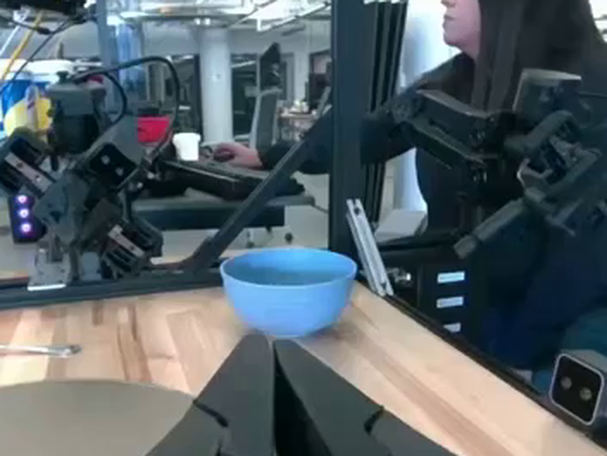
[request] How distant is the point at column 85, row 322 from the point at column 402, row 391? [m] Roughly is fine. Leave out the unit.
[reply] 0.27
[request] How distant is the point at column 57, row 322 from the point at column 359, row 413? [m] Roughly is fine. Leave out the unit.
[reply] 0.46
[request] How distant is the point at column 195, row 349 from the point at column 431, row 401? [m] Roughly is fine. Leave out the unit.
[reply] 0.18
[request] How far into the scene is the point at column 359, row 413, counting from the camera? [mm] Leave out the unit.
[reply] 74
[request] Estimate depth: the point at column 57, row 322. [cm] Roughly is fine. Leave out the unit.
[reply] 47
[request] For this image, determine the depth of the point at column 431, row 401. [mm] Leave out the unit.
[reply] 385
